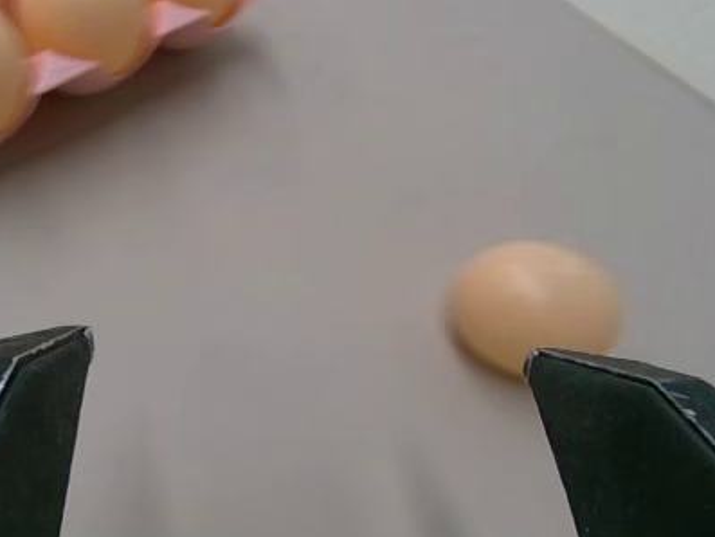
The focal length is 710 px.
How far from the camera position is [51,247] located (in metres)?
0.190

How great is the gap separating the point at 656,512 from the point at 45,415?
67 millimetres

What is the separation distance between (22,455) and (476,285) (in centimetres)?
15.3

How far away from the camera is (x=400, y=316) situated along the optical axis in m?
0.212

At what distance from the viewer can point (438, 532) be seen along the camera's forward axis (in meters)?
0.170

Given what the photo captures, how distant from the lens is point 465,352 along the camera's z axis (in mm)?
211

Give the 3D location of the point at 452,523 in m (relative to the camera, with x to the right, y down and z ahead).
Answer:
(0.023, 0.062, 0.173)

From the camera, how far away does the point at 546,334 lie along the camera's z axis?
0.646 feet

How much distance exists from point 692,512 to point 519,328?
12.6 centimetres

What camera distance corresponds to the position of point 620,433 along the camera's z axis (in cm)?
8.4

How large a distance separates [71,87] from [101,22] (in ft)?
0.068

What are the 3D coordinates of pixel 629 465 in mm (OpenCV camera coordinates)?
(30, 22, 82)

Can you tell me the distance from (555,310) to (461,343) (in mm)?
30

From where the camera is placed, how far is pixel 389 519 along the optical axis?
0.168 m

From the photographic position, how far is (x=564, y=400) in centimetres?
9.7

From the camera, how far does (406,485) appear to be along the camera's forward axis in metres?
0.176

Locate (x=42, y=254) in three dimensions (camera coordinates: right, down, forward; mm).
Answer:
(-87, -4, 187)
